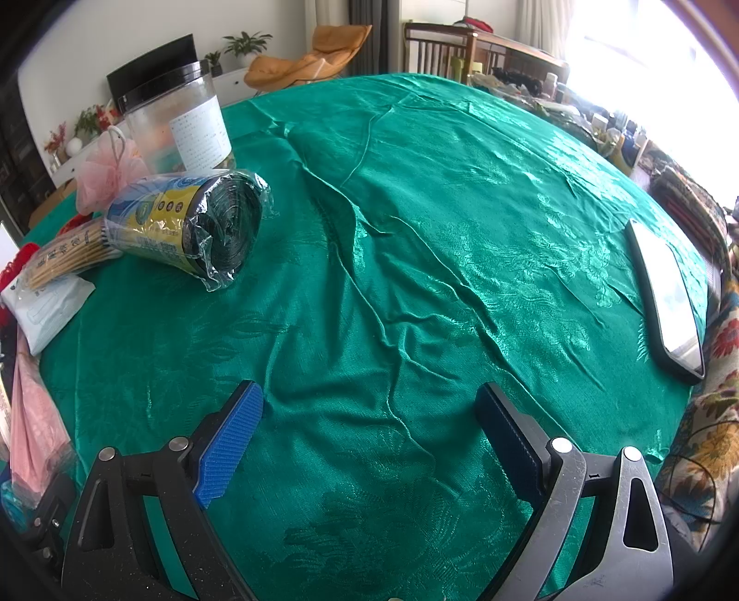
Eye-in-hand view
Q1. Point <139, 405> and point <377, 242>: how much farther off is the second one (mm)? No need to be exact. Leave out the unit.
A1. 57

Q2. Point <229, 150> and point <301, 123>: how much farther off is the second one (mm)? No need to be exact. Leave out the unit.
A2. 76

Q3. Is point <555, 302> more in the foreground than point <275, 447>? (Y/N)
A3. N

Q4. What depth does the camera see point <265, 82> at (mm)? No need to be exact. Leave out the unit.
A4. 1316

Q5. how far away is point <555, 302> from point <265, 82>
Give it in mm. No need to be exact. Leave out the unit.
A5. 1990

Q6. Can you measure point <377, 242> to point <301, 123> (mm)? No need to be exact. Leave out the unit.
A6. 234

